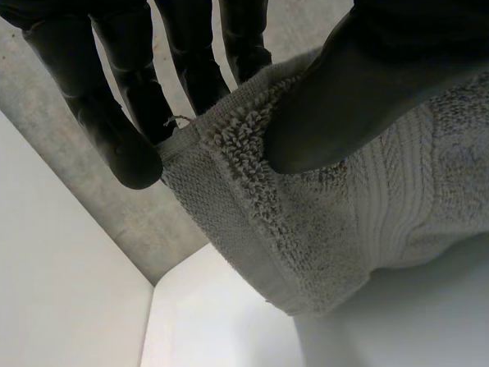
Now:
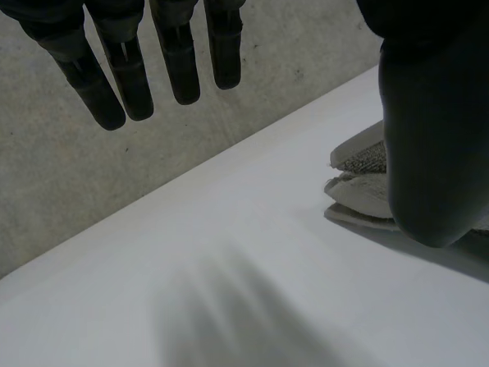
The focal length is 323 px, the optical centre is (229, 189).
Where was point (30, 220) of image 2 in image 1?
[180, 227]
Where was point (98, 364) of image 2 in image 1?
[297, 357]
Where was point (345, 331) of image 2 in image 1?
out of view
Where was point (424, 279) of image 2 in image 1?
out of view
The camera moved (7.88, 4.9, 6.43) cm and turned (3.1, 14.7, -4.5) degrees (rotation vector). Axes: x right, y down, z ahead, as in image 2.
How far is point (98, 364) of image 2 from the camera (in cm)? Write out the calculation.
In image 1: (297, 357)
Lens distortion: small
Without the rotation = (297, 357) rotated by (-3.1, -14.7, 4.5) degrees = (200, 379)
Parallax in x = 200 - 98 = 102 px
Pixels from centre = 200 - 229 = -29 px
Depth = (focal length * move right - pixels from centre * move ahead) / parallax = (323 * 7.88 - (-29) * 6.43) / 102 = (2545.24 - (-186.47)) / 102 = 2731.71 / 102 = 26.8 cm
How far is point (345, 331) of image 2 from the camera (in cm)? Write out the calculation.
In image 1: out of view, so can't triangulate
Depth ≈ 19.7 cm
